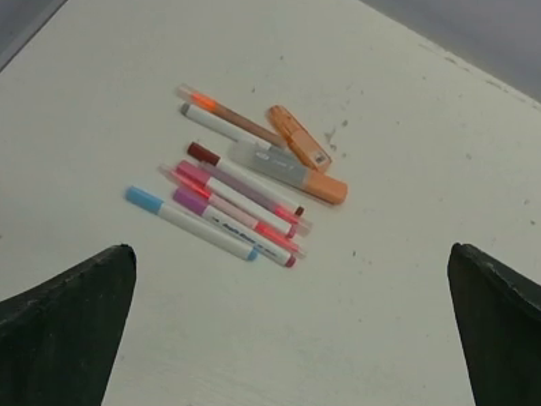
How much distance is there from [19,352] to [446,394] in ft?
1.496

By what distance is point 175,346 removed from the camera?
428mm

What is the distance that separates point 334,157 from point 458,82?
24.1cm

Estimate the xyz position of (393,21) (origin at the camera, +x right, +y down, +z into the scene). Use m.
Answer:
(0.163, -0.243, 0.682)

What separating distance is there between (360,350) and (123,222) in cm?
23.2

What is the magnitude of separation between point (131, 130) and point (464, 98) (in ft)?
1.364

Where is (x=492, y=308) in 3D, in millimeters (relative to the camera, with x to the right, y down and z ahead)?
(48, 23, 111)

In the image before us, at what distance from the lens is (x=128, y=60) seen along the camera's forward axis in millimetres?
526

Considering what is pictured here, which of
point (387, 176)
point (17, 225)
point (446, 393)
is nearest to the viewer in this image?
point (17, 225)

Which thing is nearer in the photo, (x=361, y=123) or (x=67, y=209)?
(x=67, y=209)

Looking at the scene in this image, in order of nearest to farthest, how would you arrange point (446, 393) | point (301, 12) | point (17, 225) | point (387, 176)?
point (17, 225)
point (446, 393)
point (387, 176)
point (301, 12)

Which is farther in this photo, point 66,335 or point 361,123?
point 361,123

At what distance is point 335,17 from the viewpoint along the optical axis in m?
0.650

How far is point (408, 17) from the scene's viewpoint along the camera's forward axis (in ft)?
2.304

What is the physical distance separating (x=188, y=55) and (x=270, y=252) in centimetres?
22.6

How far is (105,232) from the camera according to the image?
1.475 ft

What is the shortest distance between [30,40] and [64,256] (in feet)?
0.702

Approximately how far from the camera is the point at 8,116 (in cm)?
46.6

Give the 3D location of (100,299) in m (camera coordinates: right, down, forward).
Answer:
(-0.040, 0.023, 0.132)

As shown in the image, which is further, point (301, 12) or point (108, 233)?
point (301, 12)

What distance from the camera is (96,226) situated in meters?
0.449

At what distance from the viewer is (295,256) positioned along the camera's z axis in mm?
486

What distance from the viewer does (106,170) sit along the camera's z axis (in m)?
0.472
